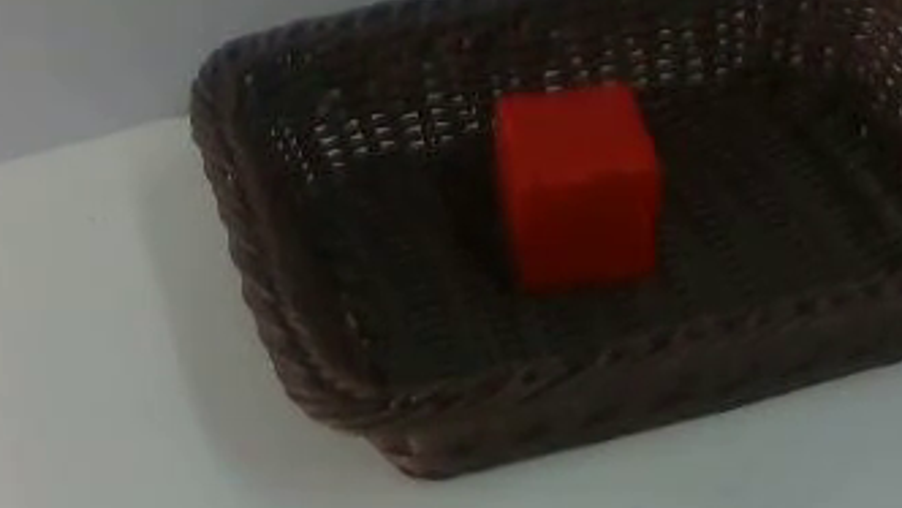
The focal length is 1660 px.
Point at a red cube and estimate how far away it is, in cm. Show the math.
Location: (580, 169)
Opposite edges: (570, 92), (592, 283)
Size in pixels = sqrt((592 - 570)**2 + (283 - 92)**2) = 192 px
Physical size ~ 6.7 cm
Distance = focal length * physical size / size in pixels = 1660 * 6.7 / 192 = 57.9 cm
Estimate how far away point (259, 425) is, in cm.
58.7
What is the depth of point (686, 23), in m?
0.642
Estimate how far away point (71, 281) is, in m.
0.629
